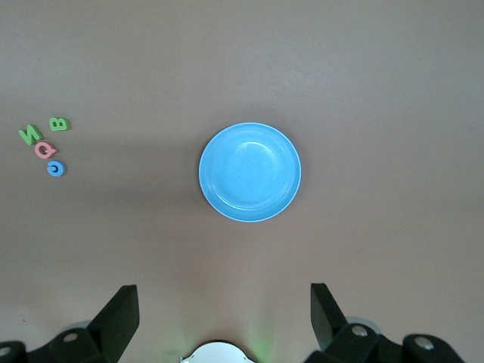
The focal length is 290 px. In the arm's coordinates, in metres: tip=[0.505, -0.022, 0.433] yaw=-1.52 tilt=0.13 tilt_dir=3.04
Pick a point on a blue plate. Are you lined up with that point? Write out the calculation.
Blue plate: at (249, 172)
Where the gripper would land: (239, 161)
Gap right in the image ≈ 0.020 m
Gap up in the image ≈ -0.022 m
Image right, in the arm's axes = (cos(yaw), sin(yaw)) = (cos(-1.52), sin(-1.52)) = (0.051, -0.999)
Image up, in the arm's axes = (-sin(yaw), cos(yaw)) = (0.999, 0.051)
Move = gap right × image right + gap up × image up = 0.020 × (0.051, -0.999) + (-0.022) × (0.999, 0.051) = (-0.021, -0.021) m
Goal = tip + move = (0.505, -0.022) + (-0.021, -0.021) = (0.484, -0.043) m
Distance to move = √((-0.021)² + (-0.021)²) = 0.030 m
Lined up (within 0.02 m)? 0.030 ≥ 0.02, so no
